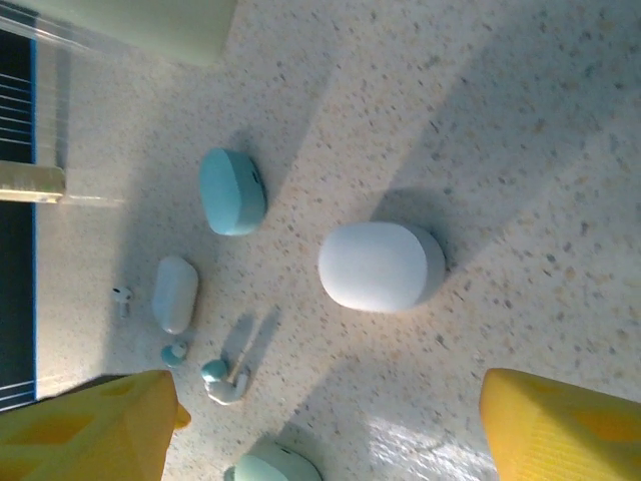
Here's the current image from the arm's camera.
Sliding the teal case located at column 232, row 190 over to the white-and-teal earbud located at column 225, row 383 would move it in the image in this vertical direction: down.
Looking at the slim white case located at column 175, row 293 and the tiny white earbud located at column 122, row 299, the one lying farther from the gripper's fingertips is the tiny white earbud.
If the robot picked up the teal case located at column 232, row 190, it would carry it to the big white case located at column 381, row 265 by moving it to the right in the frame.
In this photo, the way the big white case located at column 381, row 265 must go, left or right, to reach the white-and-teal earbud located at column 225, row 383 is left.
Looking at the small teal earbud located at column 173, row 354, you'd find the gripper off to the right in this shot.
Toward the big white case located at column 381, row 265, the small teal earbud located at column 173, row 354 must move in the image in this vertical direction: up.
